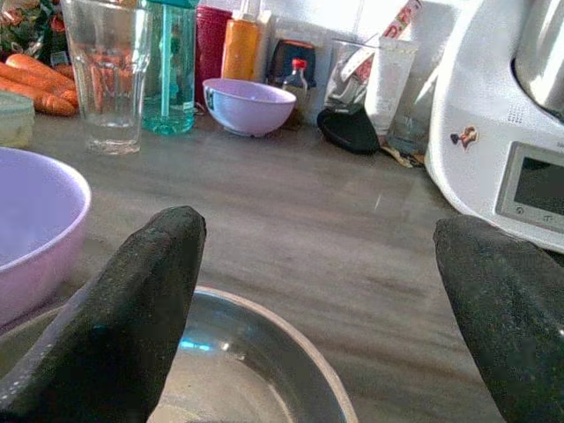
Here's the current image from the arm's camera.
distance camera to the spot at column 410, row 291 ... 10.7 inches
distance the spot at column 410, row 291 to the spot at column 159, row 204 ... 8.9 inches
farther of the spot at column 30, row 24 and the spot at column 335, row 285 ... the spot at column 30, row 24
sensor-to-spot at column 111, row 242 distance ... 10.2 inches
